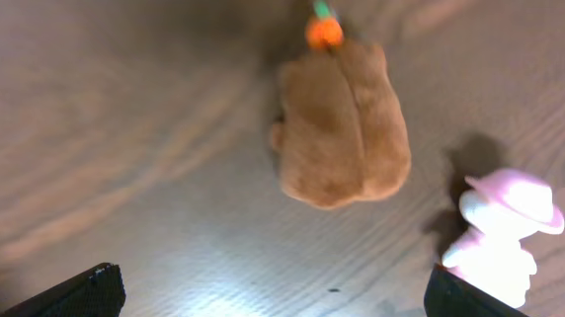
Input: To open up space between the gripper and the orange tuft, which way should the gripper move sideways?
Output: left
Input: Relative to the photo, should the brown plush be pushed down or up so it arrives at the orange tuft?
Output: up
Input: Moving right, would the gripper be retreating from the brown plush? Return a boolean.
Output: false
